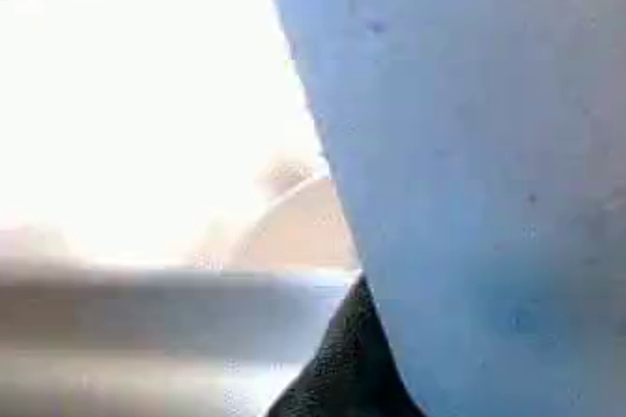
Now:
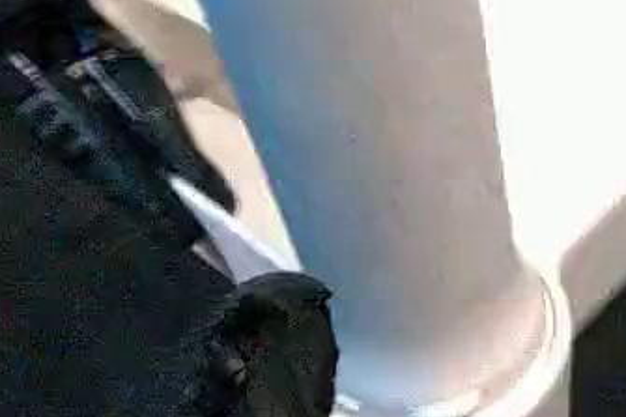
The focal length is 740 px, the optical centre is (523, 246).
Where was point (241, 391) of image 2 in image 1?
on the gripper
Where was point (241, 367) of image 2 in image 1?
on the gripper
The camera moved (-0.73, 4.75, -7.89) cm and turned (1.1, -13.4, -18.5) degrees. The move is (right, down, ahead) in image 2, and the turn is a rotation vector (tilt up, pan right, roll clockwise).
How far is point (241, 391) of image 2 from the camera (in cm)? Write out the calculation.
Same point in image 1: it moves with the camera, so can't triangulate
Depth by eye ≈ 7.2 cm
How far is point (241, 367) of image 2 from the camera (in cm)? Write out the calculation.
Same point in image 1: it moves with the camera, so can't triangulate
Depth by eye ≈ 7.5 cm
